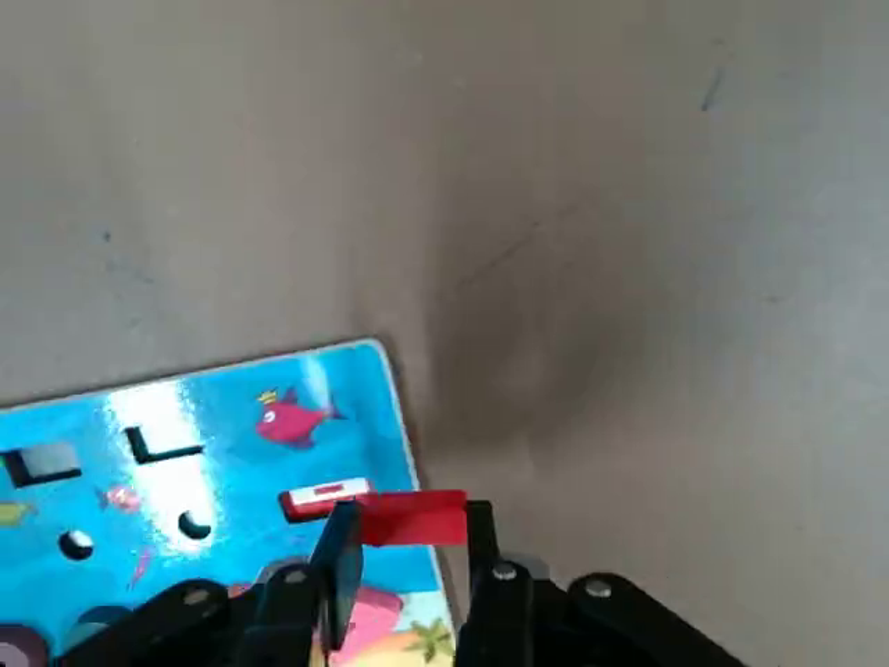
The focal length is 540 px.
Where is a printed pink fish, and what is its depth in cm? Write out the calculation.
Pixel: (118, 496)
Edge pixels: (99, 498), (139, 498)
Size in pixels = 139 - 99 = 40 px
True size ≈ 1.4 cm
Distance from the camera = focal length × true size / size in pixels = 540 × 1.4 / 40 = 18.9 cm
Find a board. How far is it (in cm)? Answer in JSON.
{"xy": [146, 487], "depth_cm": 18.8}
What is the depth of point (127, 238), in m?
0.171
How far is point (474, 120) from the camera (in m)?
0.163
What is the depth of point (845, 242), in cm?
17.2
